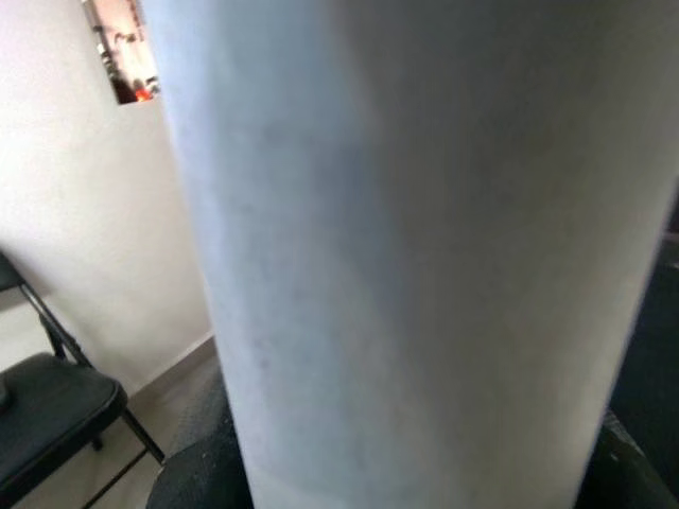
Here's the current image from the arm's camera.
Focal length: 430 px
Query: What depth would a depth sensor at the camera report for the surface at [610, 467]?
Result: about 6.3 centimeters
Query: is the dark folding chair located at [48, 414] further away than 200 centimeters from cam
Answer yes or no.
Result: no
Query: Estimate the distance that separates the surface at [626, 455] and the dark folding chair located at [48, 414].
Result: about 96.4 centimeters
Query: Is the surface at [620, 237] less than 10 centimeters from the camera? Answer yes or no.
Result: yes
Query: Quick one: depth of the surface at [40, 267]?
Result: about 86.8 centimeters
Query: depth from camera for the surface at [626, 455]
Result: about 6.3 centimeters
